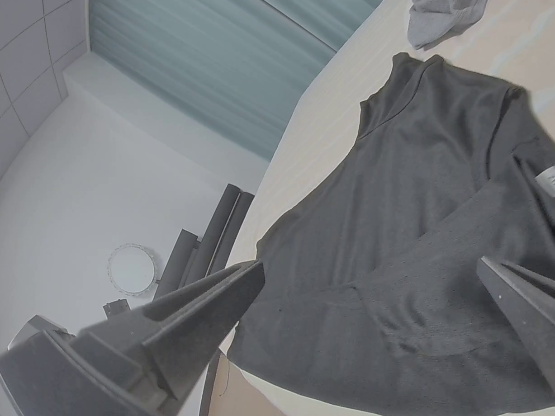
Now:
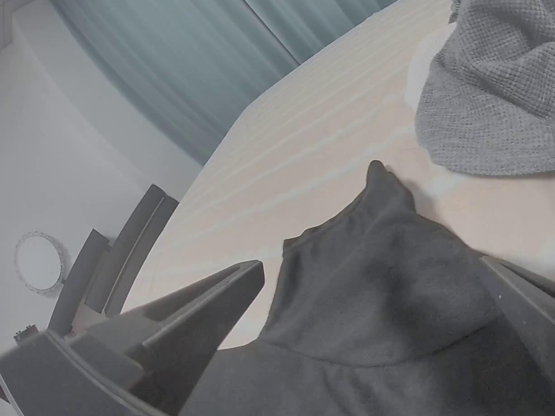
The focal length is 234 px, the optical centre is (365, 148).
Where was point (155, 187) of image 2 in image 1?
[231, 186]
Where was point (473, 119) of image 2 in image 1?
[426, 25]
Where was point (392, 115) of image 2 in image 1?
[402, 45]
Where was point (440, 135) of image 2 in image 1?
[415, 36]
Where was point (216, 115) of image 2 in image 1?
[274, 114]
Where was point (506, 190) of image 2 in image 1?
[443, 45]
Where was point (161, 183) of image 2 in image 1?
[236, 182]
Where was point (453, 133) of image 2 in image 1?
[419, 33]
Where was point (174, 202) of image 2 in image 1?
[250, 196]
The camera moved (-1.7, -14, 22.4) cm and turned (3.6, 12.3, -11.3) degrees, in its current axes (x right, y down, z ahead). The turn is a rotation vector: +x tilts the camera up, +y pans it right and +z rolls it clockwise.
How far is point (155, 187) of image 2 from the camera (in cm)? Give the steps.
In image 1: (231, 186)
Lens distortion: too large to triangulate
Estimated depth ≈ 167.5 cm
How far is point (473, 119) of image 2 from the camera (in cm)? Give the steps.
In image 1: (426, 25)
Lens distortion: too large to triangulate
Estimated depth ≈ 14.9 cm
